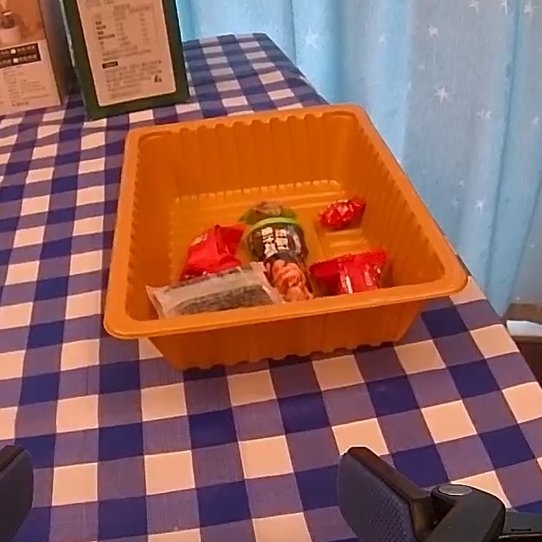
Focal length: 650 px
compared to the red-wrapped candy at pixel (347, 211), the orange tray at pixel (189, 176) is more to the left in this shot.
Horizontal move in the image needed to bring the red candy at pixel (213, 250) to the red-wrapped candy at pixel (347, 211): right.
